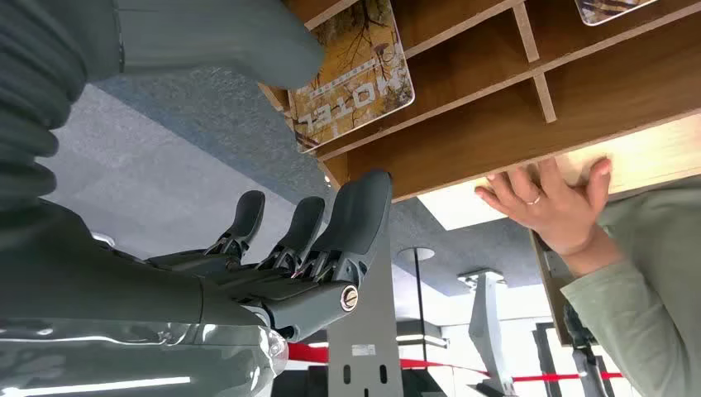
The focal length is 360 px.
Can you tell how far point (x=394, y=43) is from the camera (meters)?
Estimated at 0.111 m.
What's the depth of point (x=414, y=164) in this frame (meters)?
Somewhere near 0.143 m.
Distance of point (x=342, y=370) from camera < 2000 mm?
Yes.
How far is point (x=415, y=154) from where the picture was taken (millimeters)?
Its depth is about 145 mm.
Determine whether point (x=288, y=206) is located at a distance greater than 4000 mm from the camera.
No.
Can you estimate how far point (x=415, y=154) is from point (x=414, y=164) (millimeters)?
5 mm
